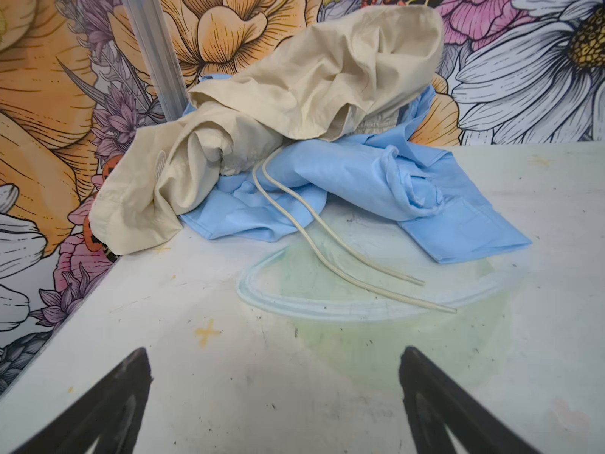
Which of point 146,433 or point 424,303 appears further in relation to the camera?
point 424,303

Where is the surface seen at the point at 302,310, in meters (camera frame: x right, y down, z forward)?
(-0.001, 0.069, 0.232)

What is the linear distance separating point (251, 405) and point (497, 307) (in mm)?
206

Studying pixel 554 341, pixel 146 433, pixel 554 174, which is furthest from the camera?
pixel 554 174

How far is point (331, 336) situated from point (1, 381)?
1.097 ft

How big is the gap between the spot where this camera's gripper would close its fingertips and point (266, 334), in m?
0.129

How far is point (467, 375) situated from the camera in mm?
190

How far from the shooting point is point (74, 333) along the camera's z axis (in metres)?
0.225

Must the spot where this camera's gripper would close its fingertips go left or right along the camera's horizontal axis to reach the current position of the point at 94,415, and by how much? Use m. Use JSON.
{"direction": "left", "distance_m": 0.043}

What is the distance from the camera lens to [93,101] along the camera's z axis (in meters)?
0.308

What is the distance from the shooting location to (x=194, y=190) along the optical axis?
28.8 centimetres

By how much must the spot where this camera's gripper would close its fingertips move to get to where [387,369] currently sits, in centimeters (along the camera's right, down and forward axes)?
(7.1, 4.8, 9.9)

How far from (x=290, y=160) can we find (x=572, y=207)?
0.307 m

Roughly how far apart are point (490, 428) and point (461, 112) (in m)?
0.463

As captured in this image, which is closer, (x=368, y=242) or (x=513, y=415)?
(x=513, y=415)

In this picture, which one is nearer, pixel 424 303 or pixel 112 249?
pixel 424 303

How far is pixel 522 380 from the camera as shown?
18.7 cm

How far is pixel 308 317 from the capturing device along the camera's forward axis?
0.743 feet

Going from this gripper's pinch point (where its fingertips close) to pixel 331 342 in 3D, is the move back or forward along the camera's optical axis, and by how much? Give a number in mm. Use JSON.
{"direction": "forward", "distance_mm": 115}

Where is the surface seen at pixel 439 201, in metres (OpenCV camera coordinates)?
(0.154, -0.028, 0.305)

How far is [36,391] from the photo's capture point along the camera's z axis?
0.623ft

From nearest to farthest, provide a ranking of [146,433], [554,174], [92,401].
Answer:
[92,401] → [146,433] → [554,174]

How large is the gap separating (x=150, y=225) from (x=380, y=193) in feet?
0.852

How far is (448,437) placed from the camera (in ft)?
0.285

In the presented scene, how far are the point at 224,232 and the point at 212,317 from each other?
85 mm

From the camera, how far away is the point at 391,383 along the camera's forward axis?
0.187 metres

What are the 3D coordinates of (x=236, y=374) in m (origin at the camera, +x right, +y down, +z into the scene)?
(-0.052, 0.106, 0.195)
